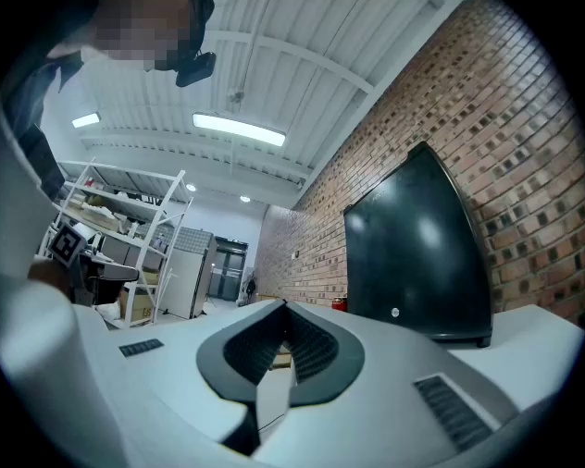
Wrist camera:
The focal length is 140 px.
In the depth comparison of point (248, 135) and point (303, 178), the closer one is point (248, 135).
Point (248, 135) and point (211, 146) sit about 2.9 feet from each other.
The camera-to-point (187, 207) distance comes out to 5.9 feet.
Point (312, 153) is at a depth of 6.9 feet.
